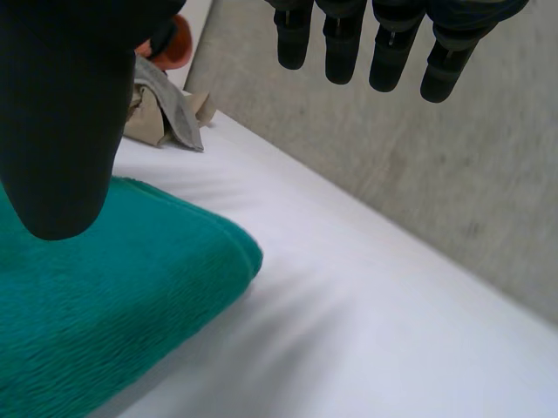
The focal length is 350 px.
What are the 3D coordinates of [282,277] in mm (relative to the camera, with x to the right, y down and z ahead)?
(6, 70, 336)

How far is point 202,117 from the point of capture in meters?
0.67

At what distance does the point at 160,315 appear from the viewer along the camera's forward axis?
0.643 ft

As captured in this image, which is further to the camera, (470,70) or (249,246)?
(470,70)

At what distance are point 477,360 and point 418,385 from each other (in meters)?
0.12

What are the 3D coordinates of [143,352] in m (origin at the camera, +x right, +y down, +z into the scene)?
(-0.071, 0.078, 0.182)

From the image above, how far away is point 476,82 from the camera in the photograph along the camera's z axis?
1.912 feet

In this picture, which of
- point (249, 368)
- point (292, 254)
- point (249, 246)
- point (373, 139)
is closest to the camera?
point (249, 368)

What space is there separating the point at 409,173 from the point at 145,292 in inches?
22.85

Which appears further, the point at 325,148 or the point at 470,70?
the point at 325,148

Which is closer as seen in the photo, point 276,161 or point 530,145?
point 530,145

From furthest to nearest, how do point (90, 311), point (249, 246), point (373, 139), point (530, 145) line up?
1. point (373, 139)
2. point (530, 145)
3. point (249, 246)
4. point (90, 311)

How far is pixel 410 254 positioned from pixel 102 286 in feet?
1.61

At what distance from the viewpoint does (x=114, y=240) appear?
0.736 feet

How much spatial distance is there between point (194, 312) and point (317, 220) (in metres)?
0.31

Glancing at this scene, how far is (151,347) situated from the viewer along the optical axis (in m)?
0.19

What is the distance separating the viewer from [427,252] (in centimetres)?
61.1

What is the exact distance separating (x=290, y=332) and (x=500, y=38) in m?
0.59

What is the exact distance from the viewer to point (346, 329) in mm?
308

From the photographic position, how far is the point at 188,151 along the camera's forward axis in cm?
52.5

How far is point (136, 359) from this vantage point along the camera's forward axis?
17.8 cm

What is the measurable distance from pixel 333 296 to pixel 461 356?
0.15m

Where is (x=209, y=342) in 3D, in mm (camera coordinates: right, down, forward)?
(-45, 92, 231)
